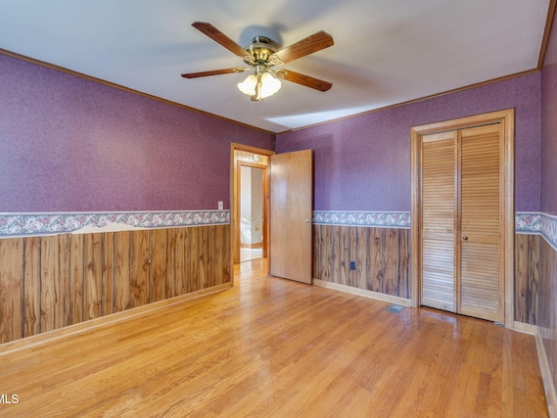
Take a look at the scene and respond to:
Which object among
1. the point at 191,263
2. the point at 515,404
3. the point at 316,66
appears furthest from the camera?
the point at 191,263

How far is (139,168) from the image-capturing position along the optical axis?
2936 millimetres

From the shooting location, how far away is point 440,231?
296 centimetres

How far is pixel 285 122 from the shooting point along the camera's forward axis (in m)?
3.99

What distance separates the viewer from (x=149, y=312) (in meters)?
2.95

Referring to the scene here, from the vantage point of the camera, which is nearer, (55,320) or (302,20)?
(302,20)

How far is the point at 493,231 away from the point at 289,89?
2460 millimetres

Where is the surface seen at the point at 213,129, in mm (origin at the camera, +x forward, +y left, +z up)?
(3648, 865, 1062)

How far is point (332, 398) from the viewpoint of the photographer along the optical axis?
1.62m

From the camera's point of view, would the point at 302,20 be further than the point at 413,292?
No

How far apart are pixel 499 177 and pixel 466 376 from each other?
5.97 feet

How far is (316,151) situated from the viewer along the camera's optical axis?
403cm

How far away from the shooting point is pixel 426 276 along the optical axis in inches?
120

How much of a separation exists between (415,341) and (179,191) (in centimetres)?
288

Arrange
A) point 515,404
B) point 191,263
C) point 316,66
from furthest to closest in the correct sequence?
point 191,263 → point 316,66 → point 515,404

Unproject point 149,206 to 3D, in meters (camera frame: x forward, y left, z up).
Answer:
(3.00, 1.42, 0.03)

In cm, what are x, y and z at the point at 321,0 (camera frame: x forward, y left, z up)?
(160, -25, 123)

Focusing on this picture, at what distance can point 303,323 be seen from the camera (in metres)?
2.64

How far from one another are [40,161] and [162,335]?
1831mm

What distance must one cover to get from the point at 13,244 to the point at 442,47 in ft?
12.1

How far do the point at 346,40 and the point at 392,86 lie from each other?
100cm

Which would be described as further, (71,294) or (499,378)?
(71,294)

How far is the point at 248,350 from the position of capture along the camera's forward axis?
2.14m
